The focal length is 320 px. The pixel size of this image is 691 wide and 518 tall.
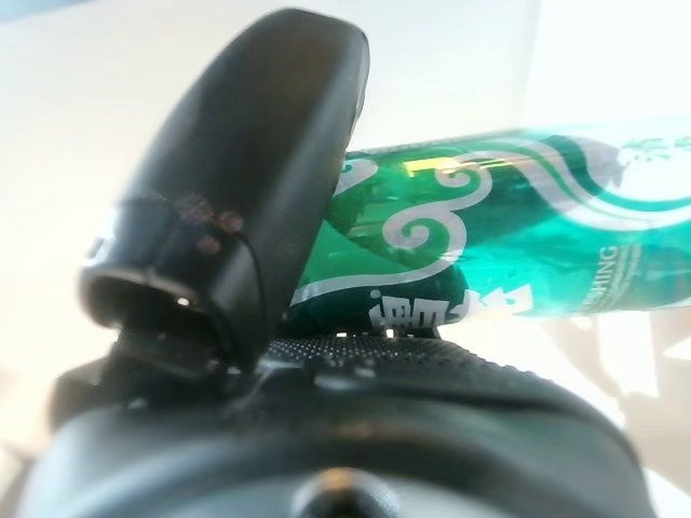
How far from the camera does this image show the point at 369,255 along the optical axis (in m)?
0.081

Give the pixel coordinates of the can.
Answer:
(518, 237)

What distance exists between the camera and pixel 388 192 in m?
0.081

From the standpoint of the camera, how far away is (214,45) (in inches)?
9.28

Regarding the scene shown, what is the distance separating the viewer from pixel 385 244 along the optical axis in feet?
0.265

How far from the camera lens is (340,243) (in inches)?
3.18
